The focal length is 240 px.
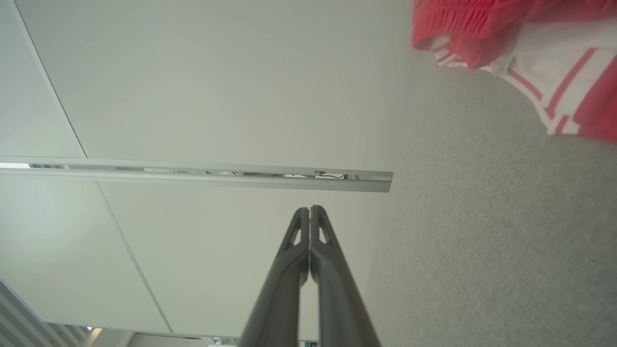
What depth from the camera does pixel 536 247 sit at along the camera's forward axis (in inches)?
5.37

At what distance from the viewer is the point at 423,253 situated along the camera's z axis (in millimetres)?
280

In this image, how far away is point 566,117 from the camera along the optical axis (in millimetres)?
119

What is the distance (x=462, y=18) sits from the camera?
0.134m

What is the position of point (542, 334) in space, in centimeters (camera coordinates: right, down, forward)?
(14.0, 9.6, 12.8)

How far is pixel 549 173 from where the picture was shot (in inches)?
5.17

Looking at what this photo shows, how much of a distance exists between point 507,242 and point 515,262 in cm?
1.4

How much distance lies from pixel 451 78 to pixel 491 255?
18.0 cm

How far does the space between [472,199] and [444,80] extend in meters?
0.144

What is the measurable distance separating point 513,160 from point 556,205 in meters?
0.042

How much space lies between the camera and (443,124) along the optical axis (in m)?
0.258

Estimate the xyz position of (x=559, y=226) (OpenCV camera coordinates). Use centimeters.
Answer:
(14.2, 3.1, 12.4)

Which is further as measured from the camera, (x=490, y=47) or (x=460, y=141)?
(x=460, y=141)

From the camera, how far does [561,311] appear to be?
4.66 inches

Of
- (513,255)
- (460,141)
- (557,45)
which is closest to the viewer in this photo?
(557,45)

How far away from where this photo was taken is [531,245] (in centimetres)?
14.0

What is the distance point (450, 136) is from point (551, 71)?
119 millimetres

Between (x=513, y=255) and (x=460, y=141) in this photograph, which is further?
(x=460, y=141)

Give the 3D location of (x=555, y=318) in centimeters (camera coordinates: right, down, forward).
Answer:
(14.1, 8.2, 12.1)

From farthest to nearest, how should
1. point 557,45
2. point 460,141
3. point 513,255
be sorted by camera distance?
point 460,141
point 513,255
point 557,45

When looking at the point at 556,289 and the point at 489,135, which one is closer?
the point at 556,289

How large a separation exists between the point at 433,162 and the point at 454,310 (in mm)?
154

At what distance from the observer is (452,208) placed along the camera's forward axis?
22.7 cm
